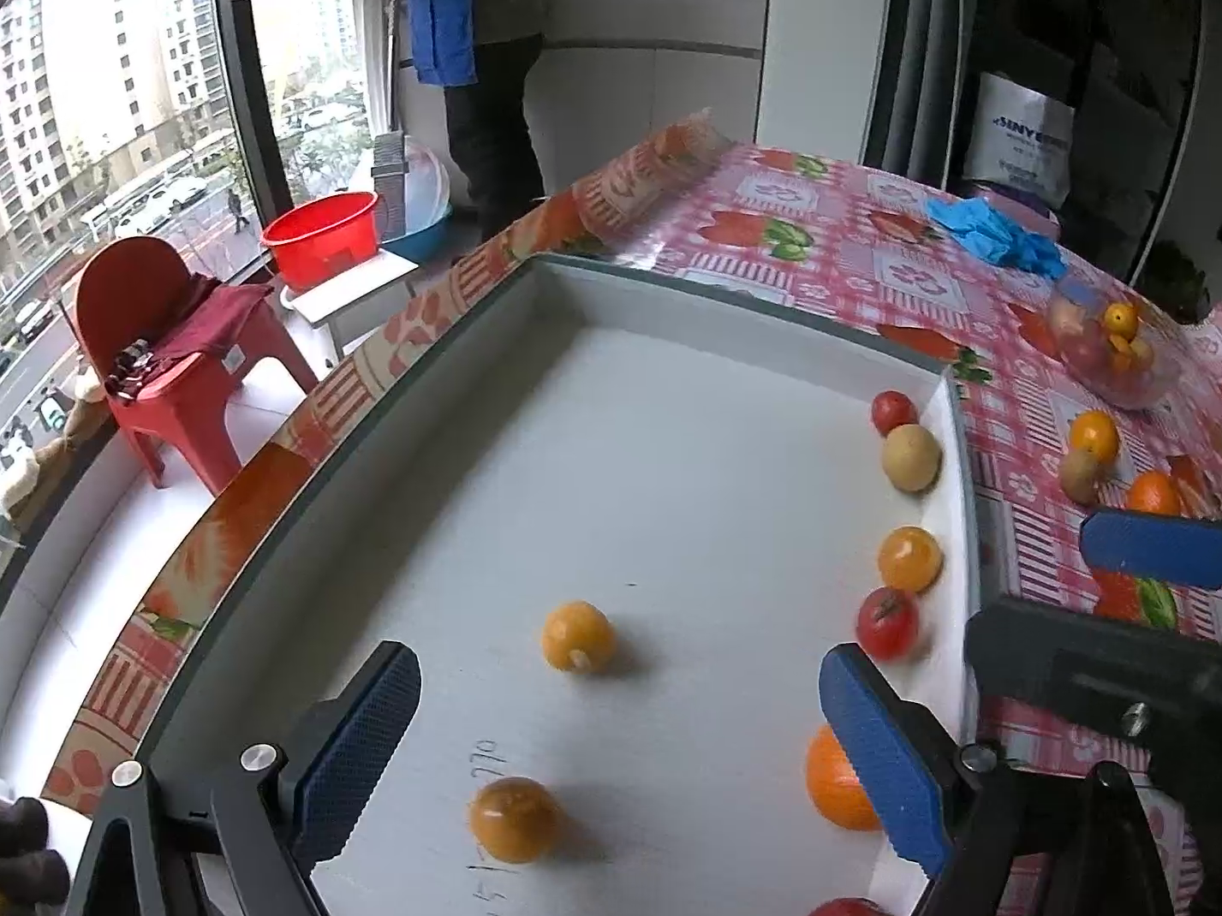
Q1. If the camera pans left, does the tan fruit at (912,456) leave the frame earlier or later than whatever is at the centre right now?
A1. earlier

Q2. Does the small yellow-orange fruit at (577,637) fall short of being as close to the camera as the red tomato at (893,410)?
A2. no

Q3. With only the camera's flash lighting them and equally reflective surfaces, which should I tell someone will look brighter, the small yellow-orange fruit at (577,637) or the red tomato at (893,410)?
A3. the small yellow-orange fruit

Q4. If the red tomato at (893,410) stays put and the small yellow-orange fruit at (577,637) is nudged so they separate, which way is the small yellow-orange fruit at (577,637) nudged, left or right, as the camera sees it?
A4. left

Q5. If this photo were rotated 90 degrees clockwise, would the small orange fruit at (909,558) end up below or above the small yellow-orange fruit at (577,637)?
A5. below

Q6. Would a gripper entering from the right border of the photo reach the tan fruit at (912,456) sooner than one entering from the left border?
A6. yes

